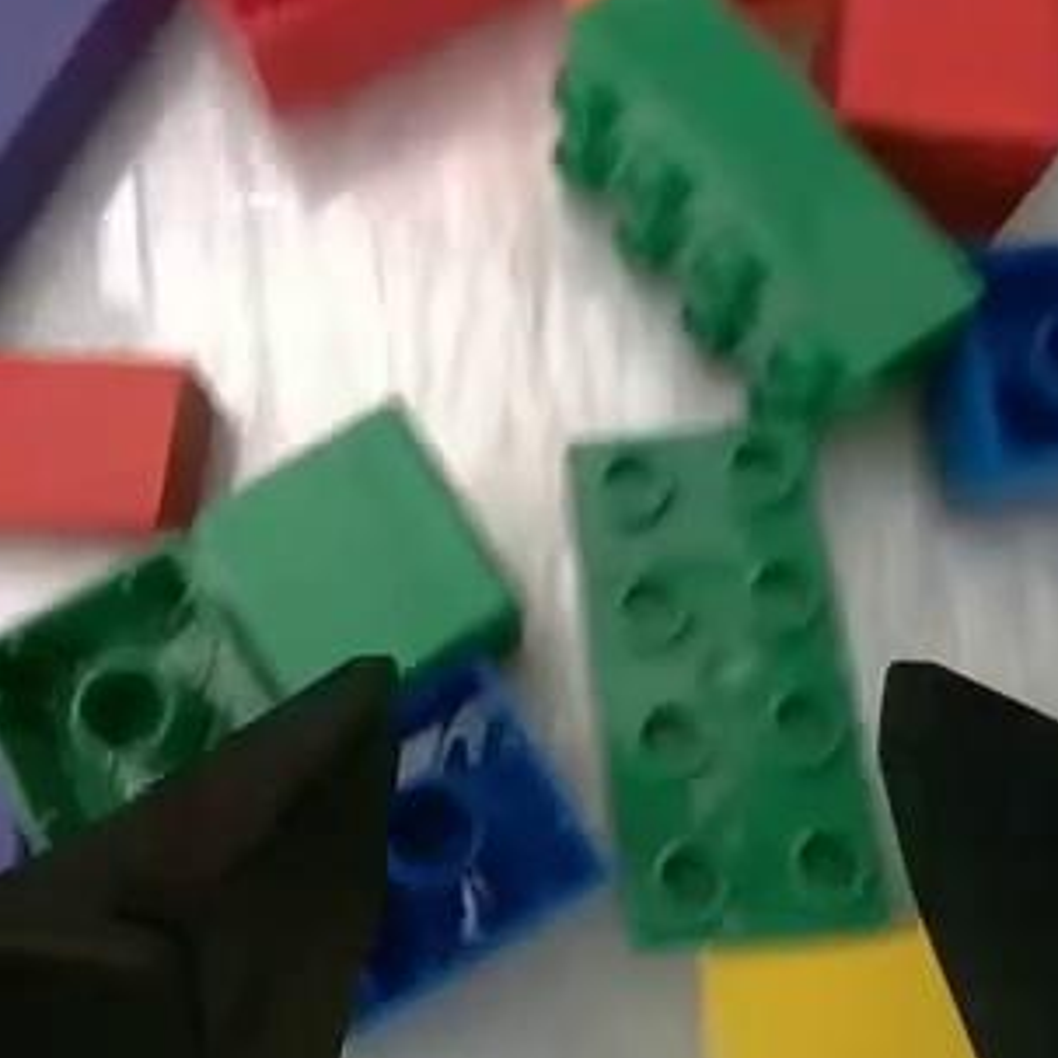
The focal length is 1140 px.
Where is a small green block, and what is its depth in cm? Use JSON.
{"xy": [364, 549], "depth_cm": 13.6}
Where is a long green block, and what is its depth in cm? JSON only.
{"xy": [717, 686], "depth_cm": 14.3}
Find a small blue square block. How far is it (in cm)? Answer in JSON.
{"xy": [473, 829], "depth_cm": 13.4}
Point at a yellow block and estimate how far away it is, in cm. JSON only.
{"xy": [850, 1049], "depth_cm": 13.3}
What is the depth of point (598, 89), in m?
0.16
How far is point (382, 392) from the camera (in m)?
0.17
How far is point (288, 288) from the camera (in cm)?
17.8
